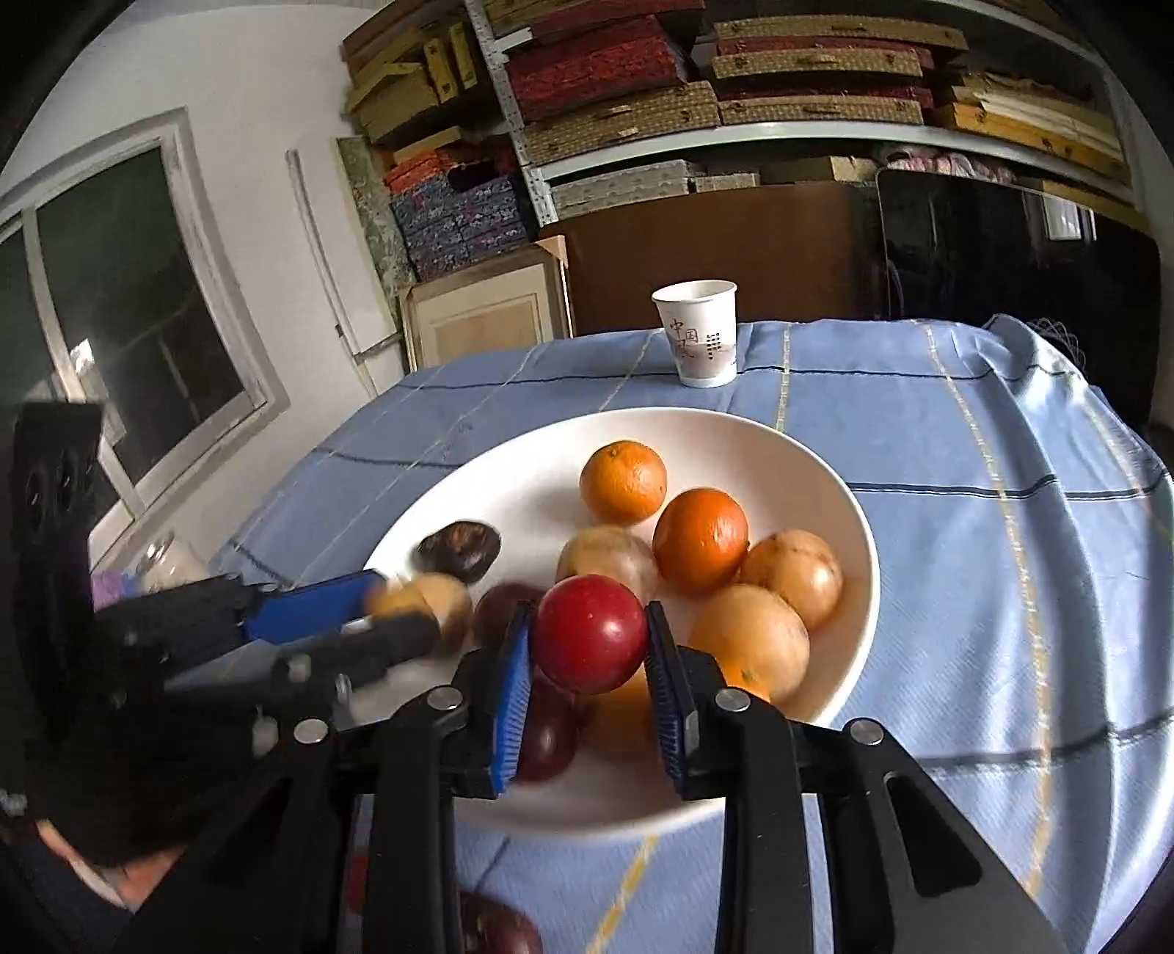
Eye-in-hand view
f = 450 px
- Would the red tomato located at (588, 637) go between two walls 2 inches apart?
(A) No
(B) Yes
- B
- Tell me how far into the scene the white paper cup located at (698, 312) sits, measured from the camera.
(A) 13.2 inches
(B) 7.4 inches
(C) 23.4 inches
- A
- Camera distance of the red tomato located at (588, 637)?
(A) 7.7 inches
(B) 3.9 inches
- B
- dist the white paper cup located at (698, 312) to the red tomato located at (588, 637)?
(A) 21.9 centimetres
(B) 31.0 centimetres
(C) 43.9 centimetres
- B
